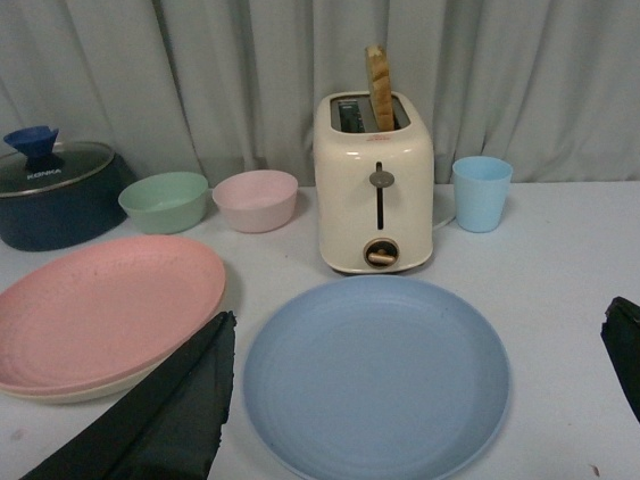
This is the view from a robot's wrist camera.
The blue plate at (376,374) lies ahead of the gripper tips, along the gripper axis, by 196 millimeters.
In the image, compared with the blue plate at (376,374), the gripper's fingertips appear higher.
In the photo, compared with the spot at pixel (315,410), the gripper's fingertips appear higher.
